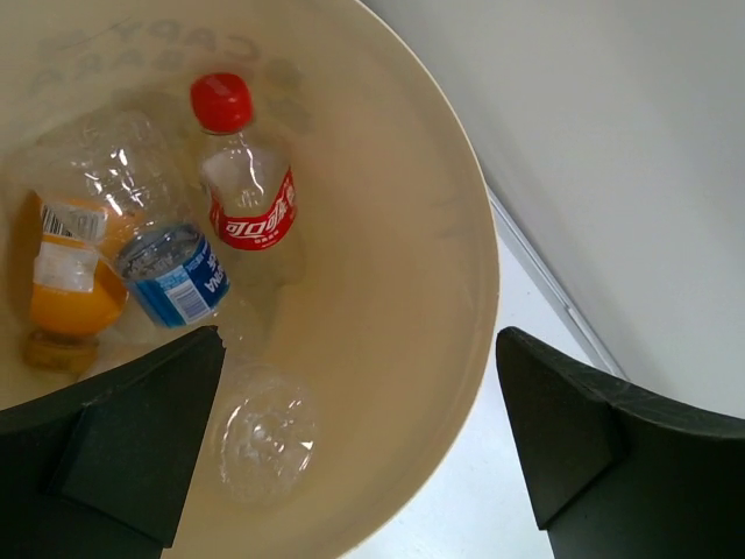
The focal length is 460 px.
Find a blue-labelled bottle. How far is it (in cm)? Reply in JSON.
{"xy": [107, 160], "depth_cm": 25.1}
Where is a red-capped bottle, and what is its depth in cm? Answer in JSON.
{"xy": [245, 162], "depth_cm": 26.5}
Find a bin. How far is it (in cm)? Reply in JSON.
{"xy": [384, 328], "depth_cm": 26.8}
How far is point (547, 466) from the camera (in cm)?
10.7
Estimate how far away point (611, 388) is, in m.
0.09
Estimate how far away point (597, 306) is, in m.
0.63
